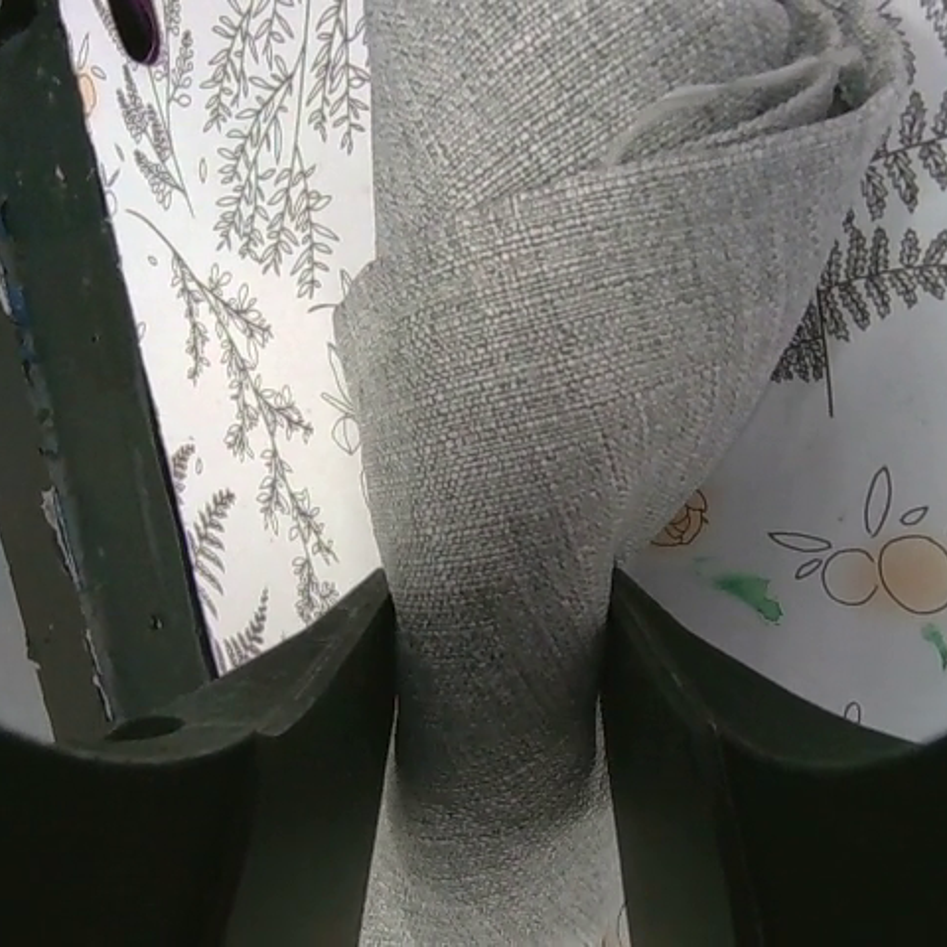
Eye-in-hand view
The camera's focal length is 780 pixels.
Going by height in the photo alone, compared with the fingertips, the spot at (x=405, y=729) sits lower.
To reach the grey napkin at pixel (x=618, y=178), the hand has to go right.
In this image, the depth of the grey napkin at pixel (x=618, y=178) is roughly 9 cm.
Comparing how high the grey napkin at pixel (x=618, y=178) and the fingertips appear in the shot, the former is higher.
